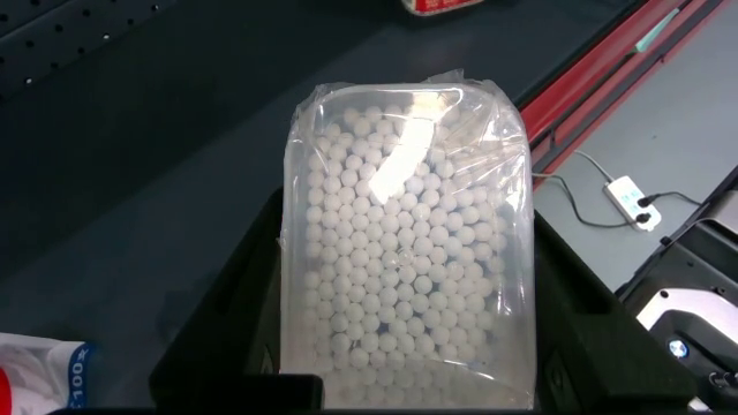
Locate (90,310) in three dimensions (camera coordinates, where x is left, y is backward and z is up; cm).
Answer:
(19.7, -27.2, -6.9)

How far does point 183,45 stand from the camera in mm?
352

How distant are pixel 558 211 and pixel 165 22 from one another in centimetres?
123.6

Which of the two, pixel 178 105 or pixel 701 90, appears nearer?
pixel 178 105

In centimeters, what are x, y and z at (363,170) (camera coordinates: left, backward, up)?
(0.0, -11.4, 1.4)

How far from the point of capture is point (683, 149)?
1.316 meters

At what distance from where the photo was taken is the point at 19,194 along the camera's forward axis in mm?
308

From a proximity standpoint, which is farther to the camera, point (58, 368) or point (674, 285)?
point (674, 285)

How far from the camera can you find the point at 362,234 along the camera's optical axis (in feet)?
0.372

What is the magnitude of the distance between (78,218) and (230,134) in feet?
0.440

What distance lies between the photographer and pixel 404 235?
11.3 cm

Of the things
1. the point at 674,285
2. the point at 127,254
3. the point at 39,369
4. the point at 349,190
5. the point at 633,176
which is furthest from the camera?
the point at 633,176

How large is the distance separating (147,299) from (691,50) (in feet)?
6.563

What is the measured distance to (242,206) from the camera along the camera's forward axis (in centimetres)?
29.8

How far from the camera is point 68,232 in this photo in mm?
294

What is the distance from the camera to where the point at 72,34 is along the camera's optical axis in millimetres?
327

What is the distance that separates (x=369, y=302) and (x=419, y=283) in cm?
1.6

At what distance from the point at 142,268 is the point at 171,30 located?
22.8 centimetres

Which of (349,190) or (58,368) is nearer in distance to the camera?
(349,190)

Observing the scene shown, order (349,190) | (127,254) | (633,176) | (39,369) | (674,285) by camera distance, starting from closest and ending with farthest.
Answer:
(349,190) → (39,369) → (127,254) → (674,285) → (633,176)

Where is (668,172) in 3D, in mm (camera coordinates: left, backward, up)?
(-1056, -1286, 149)

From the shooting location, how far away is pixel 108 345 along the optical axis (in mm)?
262

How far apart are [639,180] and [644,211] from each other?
13.6 cm
